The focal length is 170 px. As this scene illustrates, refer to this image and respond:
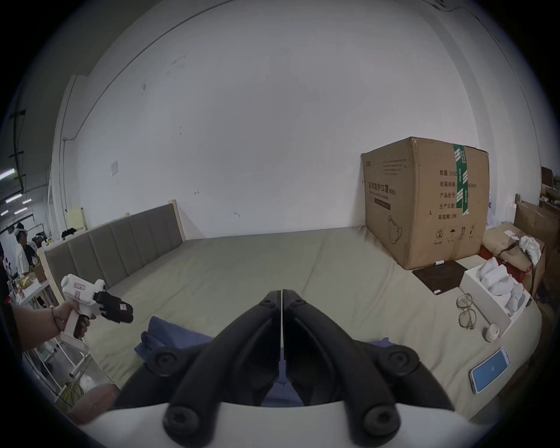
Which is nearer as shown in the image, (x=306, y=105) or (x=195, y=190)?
(x=306, y=105)

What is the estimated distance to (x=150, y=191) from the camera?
51.76 inches

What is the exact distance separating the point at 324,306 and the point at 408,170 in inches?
21.46

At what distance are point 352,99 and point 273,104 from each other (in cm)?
55.1

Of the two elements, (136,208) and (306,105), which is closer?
(306,105)

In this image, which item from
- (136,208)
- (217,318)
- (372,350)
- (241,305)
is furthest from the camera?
(136,208)

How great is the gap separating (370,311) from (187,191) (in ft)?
4.767

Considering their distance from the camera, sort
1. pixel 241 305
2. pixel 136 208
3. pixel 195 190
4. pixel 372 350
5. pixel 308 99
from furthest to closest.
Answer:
1. pixel 136 208
2. pixel 195 190
3. pixel 308 99
4. pixel 241 305
5. pixel 372 350

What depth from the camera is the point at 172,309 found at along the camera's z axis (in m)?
0.471

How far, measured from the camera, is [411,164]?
1.408 feet

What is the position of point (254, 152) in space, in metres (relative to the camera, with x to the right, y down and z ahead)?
(-0.178, -0.504, 1.078)

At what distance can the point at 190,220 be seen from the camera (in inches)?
51.87

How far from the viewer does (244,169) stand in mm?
1122

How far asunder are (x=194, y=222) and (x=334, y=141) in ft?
4.180

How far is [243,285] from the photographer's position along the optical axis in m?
0.606

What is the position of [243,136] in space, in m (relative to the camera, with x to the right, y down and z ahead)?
(-0.263, -0.625, 1.056)

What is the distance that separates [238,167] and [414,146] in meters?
1.062

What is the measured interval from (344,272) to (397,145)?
54.6 cm

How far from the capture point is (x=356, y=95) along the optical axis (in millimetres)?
833

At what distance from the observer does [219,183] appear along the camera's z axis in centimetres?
118.2

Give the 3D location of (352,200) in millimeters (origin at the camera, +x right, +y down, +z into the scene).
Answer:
(498, -163, 1063)

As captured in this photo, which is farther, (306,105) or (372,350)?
(306,105)

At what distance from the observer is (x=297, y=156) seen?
3.419ft
